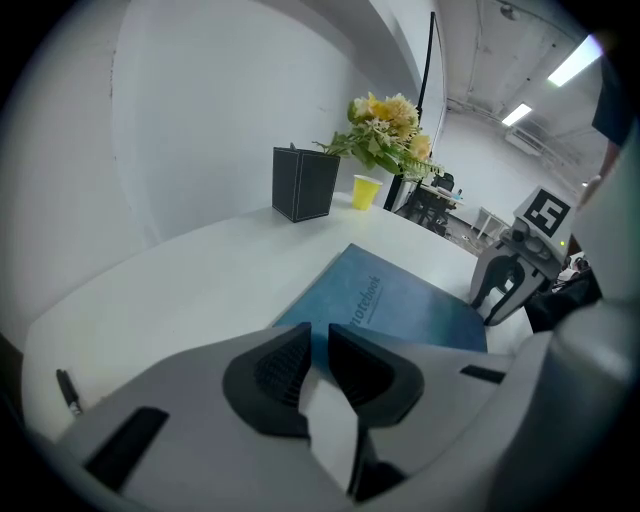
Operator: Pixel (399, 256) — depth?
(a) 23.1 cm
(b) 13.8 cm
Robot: a
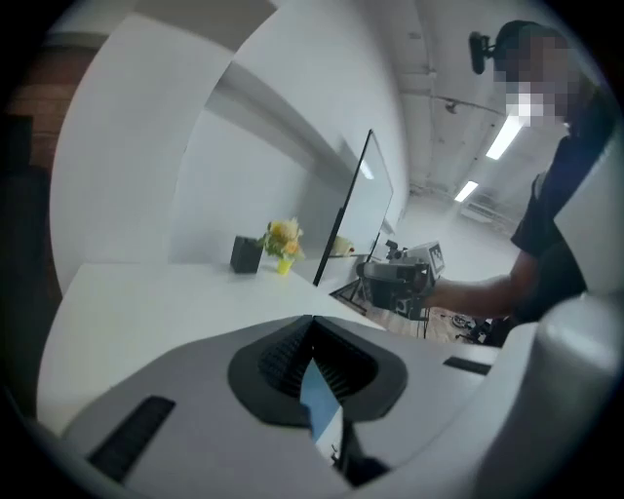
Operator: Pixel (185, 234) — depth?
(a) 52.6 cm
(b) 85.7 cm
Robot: a
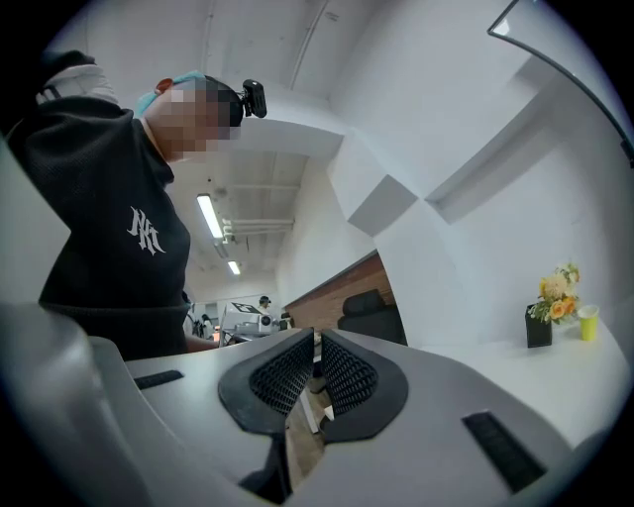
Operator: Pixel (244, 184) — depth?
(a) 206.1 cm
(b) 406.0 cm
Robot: a
